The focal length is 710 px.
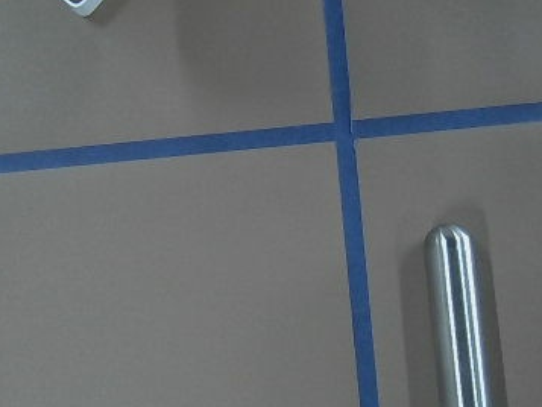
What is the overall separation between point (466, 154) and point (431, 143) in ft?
0.062

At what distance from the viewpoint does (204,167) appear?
372 millimetres

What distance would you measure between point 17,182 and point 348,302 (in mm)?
184

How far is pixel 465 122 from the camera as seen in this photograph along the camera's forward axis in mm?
369

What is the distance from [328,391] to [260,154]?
128mm

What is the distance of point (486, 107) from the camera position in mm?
370

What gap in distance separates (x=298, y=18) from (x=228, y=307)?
0.506ft

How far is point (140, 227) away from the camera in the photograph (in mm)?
370

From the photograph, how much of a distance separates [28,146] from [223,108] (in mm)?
105

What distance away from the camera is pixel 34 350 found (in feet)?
1.201

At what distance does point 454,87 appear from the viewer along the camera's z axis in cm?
37.1

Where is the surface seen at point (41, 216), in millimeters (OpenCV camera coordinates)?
(-120, 7, 372)

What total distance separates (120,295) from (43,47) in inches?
5.35

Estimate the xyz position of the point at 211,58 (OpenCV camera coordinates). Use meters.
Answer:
(-0.031, -0.075, 0.377)

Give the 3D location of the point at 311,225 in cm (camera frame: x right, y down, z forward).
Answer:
(2.1, 1.2, 36.7)

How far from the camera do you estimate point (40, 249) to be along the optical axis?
0.371 m

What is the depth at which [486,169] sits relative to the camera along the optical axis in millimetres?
367

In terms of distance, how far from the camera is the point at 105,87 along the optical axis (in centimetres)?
37.7
